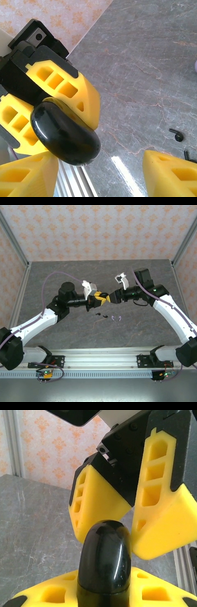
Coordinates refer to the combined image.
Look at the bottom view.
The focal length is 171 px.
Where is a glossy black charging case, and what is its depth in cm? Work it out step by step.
Pixel: (104, 559)
Edge pixels: (78, 568), (130, 570)
Apparent span = sqrt((130 - 78)**2 + (570 - 568)**2) = 52 px
Real span ~ 2.0 cm
Distance from the camera = focal length * real span / apparent span = 171 * 2.0 / 52 = 6.6 cm
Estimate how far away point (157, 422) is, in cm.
9.2
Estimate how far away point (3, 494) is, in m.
0.609
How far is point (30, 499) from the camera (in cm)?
61.0
